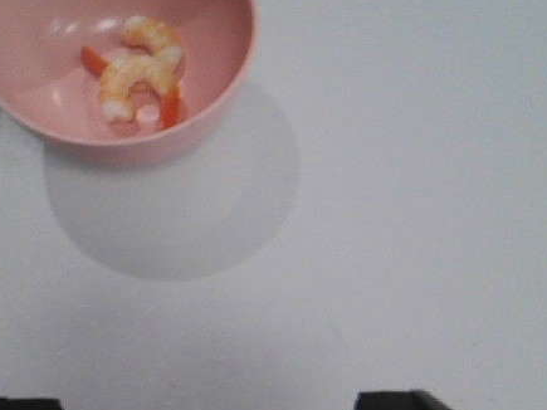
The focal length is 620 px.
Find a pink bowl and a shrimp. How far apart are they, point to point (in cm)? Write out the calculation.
Pink bowl: at (32, 30), depth ≈ 32.1 cm
Shrimp: at (149, 33), depth ≈ 33.8 cm
Offset across the image ≈ 5.9 cm
Depth offset = 33.8 − 32.1 = 1.7 cm
Distance = √(offset across the image² + depth offset²) = √(5.9² + 1.7²) = 6.1 cm
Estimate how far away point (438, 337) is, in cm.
29.4
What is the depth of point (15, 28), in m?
0.313
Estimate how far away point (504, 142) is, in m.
0.329
